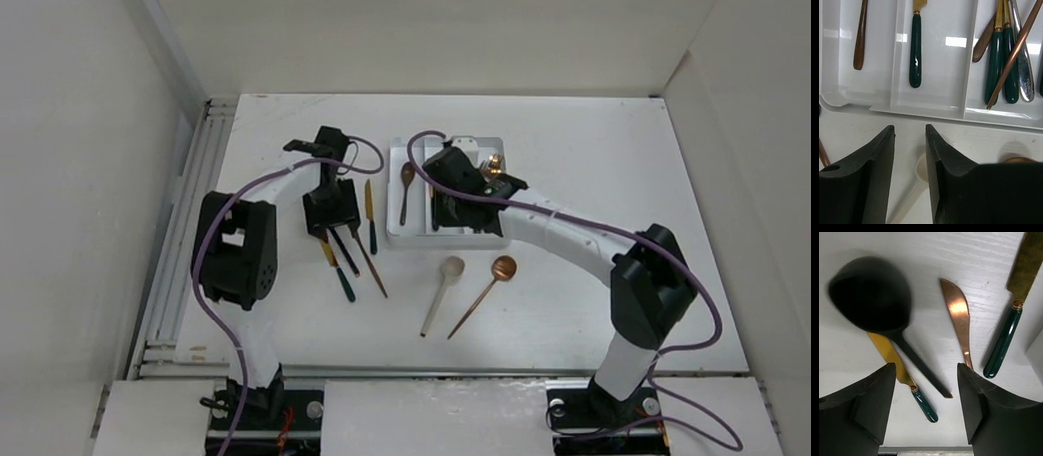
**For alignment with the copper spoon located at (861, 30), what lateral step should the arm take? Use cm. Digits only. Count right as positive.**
-6.0

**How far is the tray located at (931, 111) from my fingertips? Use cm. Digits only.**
9.9

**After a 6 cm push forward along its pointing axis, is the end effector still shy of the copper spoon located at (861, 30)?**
Yes.

